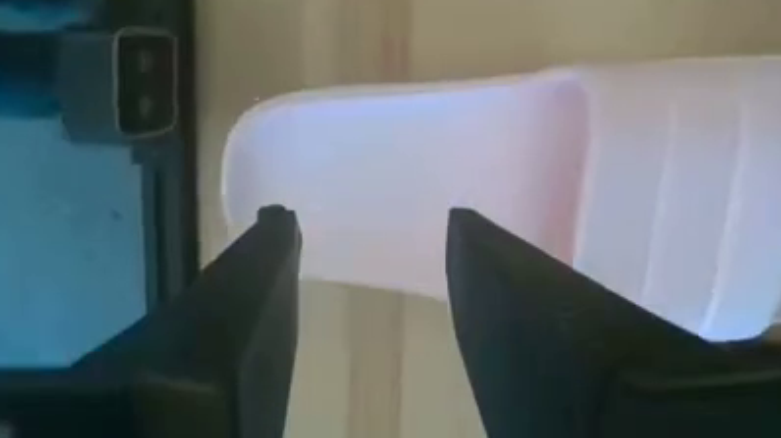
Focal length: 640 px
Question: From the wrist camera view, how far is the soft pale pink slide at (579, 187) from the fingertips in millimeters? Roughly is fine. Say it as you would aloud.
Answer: One hundred sixty-eight millimetres.

